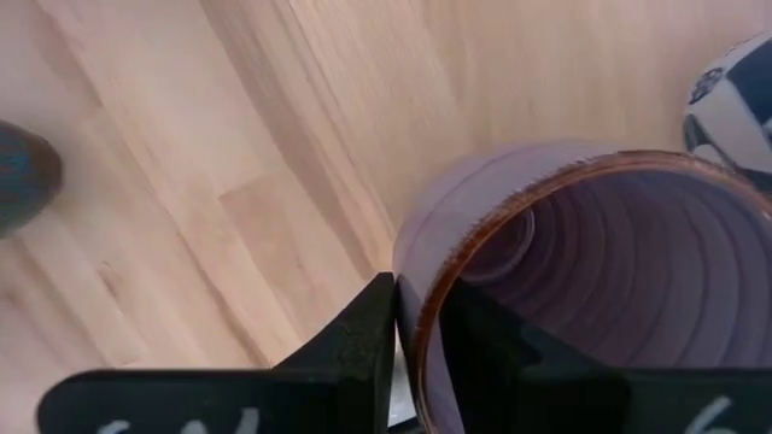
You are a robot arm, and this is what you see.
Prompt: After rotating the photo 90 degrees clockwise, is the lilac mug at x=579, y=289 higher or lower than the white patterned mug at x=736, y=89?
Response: Higher

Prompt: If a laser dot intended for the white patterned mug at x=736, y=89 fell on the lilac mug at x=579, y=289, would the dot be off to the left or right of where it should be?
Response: Left

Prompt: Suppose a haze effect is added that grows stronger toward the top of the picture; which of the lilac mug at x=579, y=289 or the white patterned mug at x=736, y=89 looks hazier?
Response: The white patterned mug

